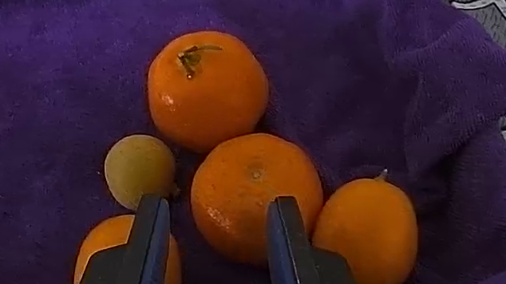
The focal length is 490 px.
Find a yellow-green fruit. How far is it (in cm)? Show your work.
Location: (139, 163)
Edges: (106, 181), (173, 156)
Size in the image = √((173 − 106)² + (181 − 156)²) = 72 px
True size ≈ 2.4 cm
Depth = focal length × true size ÷ size in the image = 490 × 2.4 ÷ 72 = 16.3 cm
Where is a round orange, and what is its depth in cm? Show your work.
Location: (246, 171)
Edges: (202, 235), (306, 155)
Size in the image = √((306 − 202)² + (235 − 155)²) = 131 px
True size ≈ 3.9 cm
Depth = focal length × true size ÷ size in the image = 490 × 3.9 ÷ 131 = 14.6 cm
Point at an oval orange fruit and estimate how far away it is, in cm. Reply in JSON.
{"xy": [365, 225], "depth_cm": 12.5}
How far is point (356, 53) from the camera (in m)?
0.197
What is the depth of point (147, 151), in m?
0.161
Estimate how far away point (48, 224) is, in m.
0.165
